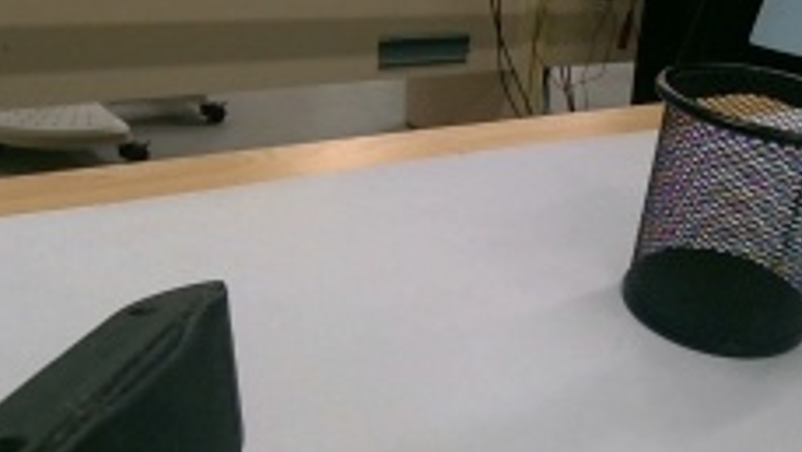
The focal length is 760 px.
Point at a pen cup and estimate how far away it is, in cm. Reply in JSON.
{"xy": [765, 138], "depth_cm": 26.4}
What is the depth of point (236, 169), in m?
0.465
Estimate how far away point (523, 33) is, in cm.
165.5
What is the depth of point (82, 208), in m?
0.366
